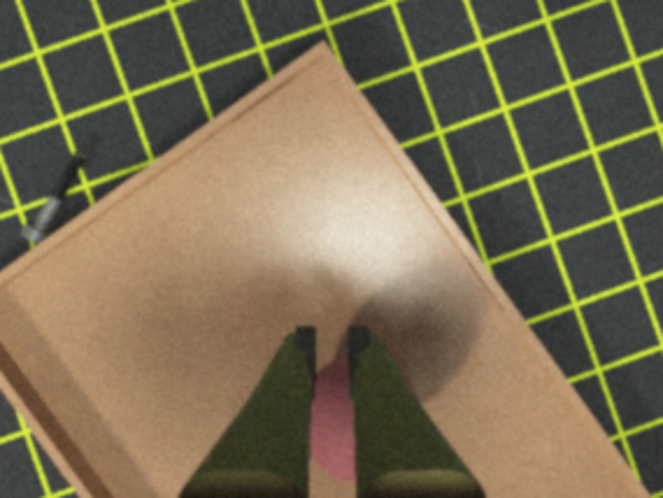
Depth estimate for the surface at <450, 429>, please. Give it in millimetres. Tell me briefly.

About 265 millimeters.

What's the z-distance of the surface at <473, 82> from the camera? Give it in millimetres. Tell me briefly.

Maybe 255 millimeters.

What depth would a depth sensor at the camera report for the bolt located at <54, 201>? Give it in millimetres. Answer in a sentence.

Its depth is about 252 millimeters.

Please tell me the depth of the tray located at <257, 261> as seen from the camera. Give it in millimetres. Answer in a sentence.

I'd estimate 258 millimeters.

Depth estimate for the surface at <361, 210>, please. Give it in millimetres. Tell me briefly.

About 257 millimeters.

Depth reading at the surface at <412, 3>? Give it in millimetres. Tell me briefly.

Approximately 252 millimeters.

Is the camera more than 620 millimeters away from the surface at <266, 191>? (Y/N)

N

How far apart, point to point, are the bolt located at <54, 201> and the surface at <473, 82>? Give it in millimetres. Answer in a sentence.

I'd say 152 millimeters.

